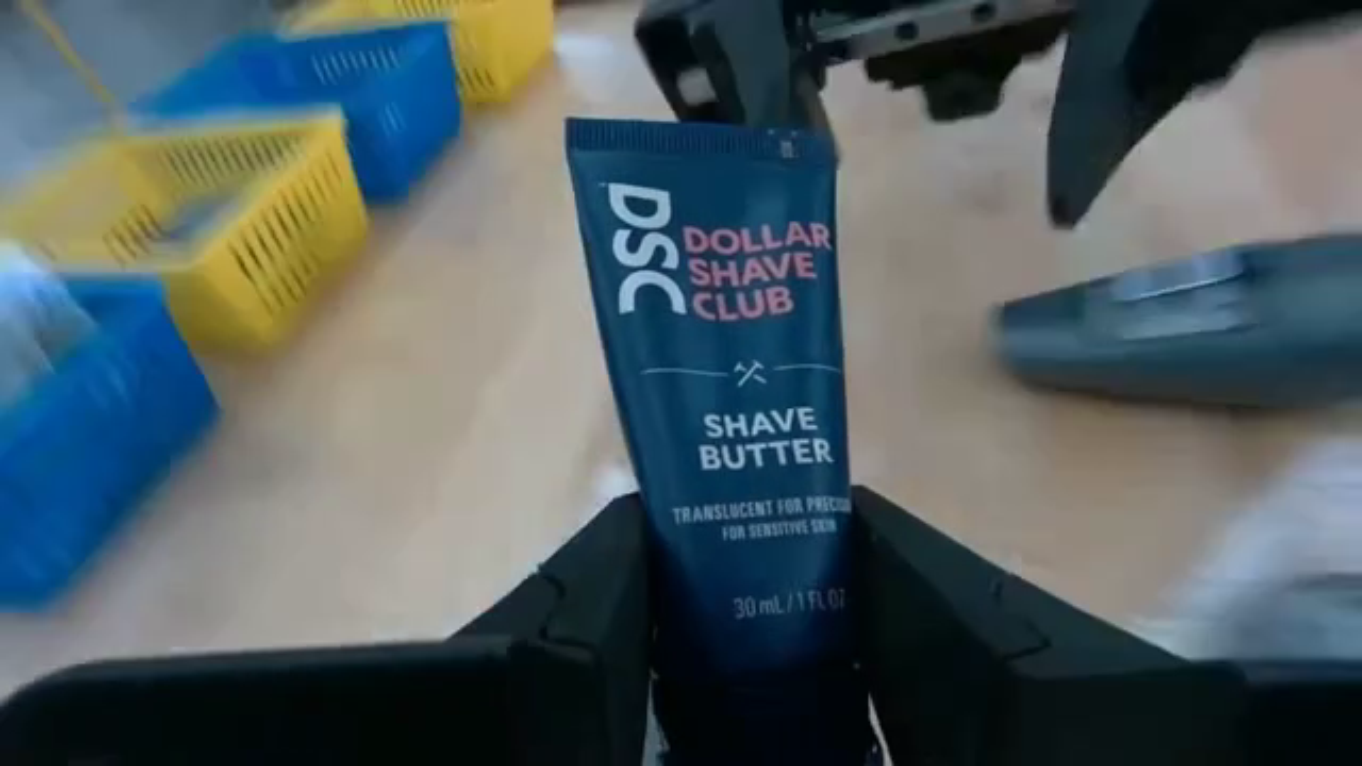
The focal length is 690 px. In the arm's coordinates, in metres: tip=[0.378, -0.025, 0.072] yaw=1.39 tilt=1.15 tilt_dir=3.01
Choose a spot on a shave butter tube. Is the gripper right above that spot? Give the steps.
Shave butter tube: at (724, 362)
Spot straight below the gripper: (750, 512)
Error right in the image: about -0.001 m
Error up in the image: about -0.002 m
Image right, in the arm's axes = (cos(yaw), sin(yaw)) = (cos(1.39), sin(1.39)) = (0.180, 0.984)
Image up, in the arm's axes = (-sin(yaw), cos(yaw)) = (-0.984, 0.180)
Move = error right * image right + error up * image up = -0.001 * (0.180, 0.984) + (-0.002) * (-0.984, 0.180) = (0.002, -0.001) m
Target = tip + move = (0.378, -0.025) + (0.002, -0.001) = (0.380, -0.026) m
Distance to move = sqrt(0.002^2 + (-0.001)^2) = 0.002 m
Lined up (within 0.02 m)? 0.002 < 0.02, so yes
